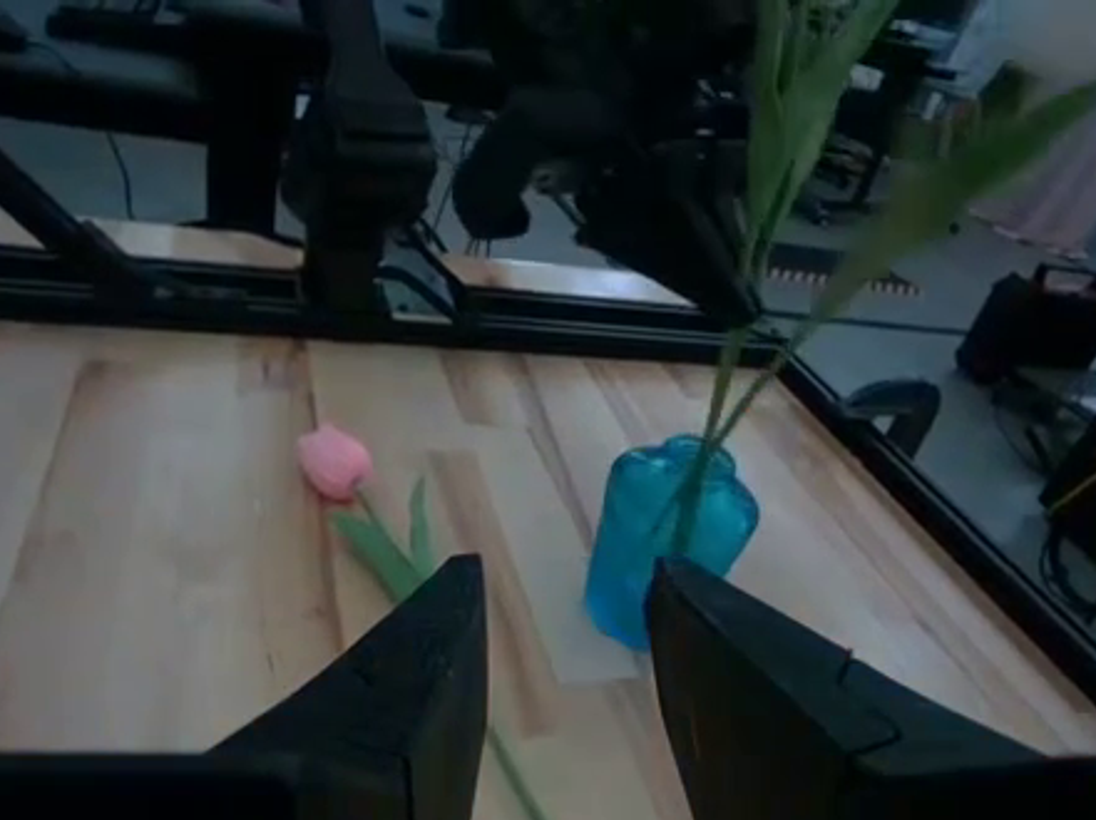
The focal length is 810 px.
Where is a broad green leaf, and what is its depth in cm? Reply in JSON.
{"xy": [369, 537], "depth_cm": 40.7}
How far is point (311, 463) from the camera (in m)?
0.433
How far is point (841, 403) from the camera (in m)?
0.606
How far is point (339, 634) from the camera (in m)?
0.357
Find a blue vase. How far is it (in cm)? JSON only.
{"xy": [649, 473], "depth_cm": 37.4}
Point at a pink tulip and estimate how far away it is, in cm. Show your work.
Pixel: (334, 458)
Edges: (313, 488), (349, 434)
Apparent span = √((349 − 313)² + (488 − 434)²) = 65 px
Real span ≈ 3.5 cm
Depth = focal length × real span / apparent span = 810 × 3.5 / 65 = 43.6 cm
